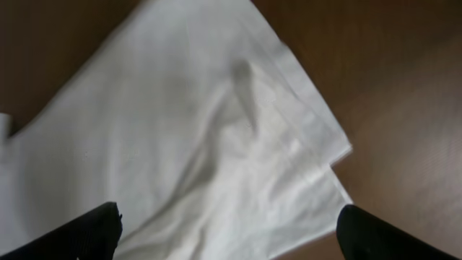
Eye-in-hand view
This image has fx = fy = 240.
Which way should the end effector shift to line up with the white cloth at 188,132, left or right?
Left
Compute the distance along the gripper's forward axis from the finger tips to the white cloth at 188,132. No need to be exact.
Approximately 0.17 m
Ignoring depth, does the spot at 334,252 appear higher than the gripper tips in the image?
No
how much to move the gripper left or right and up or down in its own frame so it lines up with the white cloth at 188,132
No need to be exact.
Left 0.05 m / down 0.04 m
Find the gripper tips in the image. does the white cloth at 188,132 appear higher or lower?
Higher
